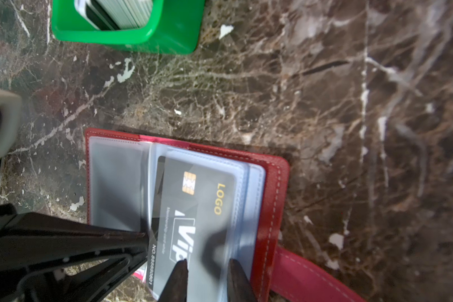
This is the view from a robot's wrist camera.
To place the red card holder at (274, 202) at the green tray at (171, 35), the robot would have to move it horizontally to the left in the image.
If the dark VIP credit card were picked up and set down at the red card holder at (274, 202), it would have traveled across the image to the right.
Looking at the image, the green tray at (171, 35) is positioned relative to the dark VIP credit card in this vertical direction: up.
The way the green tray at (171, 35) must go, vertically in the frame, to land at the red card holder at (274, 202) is down.
